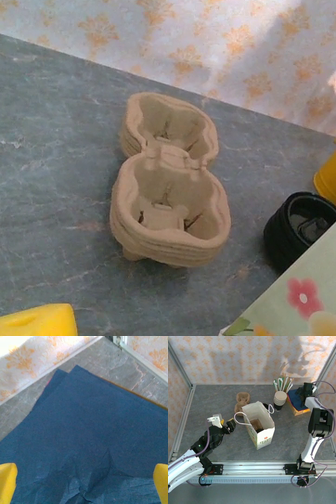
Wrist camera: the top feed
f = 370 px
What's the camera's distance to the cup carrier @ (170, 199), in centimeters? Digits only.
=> 37.2
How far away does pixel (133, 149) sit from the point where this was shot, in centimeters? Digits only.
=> 37.9
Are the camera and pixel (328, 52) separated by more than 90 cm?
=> no
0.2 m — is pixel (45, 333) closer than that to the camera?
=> yes
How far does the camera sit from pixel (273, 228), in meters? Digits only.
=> 0.393
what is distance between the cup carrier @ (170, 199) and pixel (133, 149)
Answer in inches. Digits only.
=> 2.5
